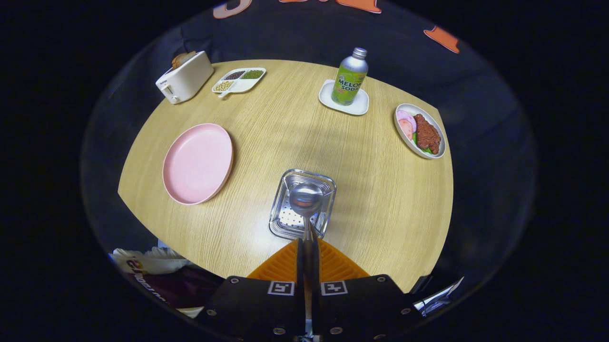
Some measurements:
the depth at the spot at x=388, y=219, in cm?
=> 29.6 cm
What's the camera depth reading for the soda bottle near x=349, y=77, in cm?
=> 26.1 cm
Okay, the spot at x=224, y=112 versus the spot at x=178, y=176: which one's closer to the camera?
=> the spot at x=178, y=176
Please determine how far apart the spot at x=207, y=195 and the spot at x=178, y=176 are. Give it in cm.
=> 11.9 cm
